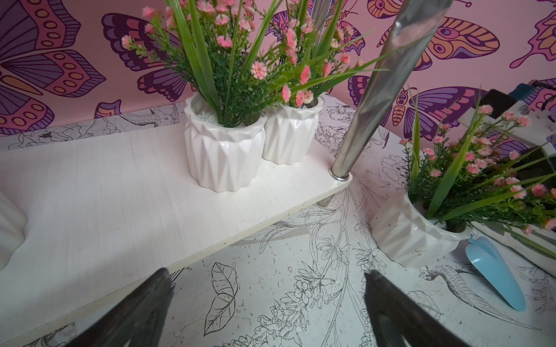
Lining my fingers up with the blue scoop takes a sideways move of twelve inches to the right.
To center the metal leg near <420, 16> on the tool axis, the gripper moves five inches to the right and five inches up.
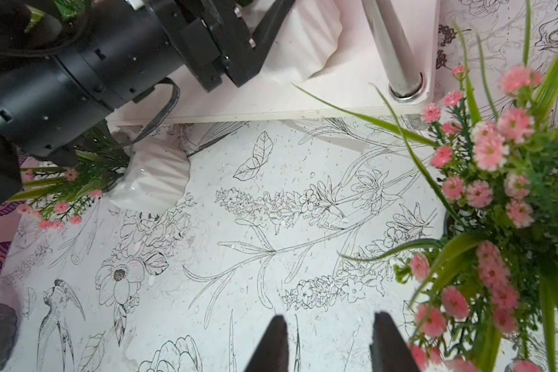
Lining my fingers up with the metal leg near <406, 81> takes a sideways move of two inches to the right.
